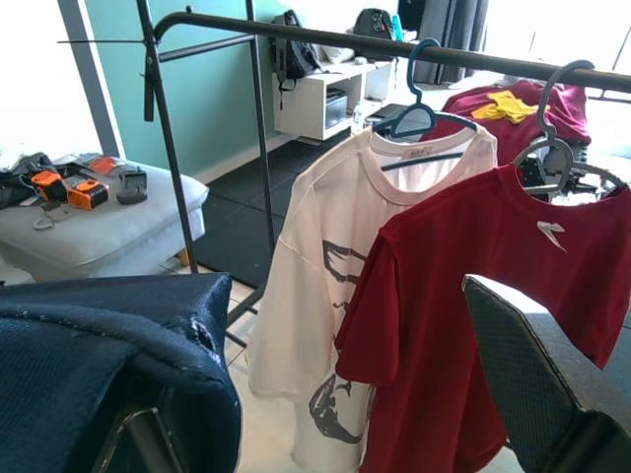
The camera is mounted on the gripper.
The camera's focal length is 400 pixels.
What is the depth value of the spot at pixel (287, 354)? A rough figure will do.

About 54 cm

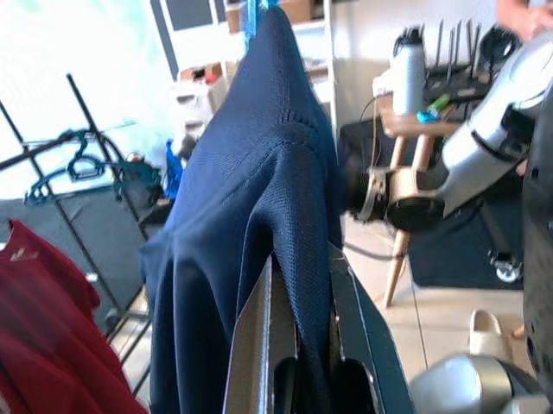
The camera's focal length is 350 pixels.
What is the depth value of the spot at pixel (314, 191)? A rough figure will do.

About 9 cm

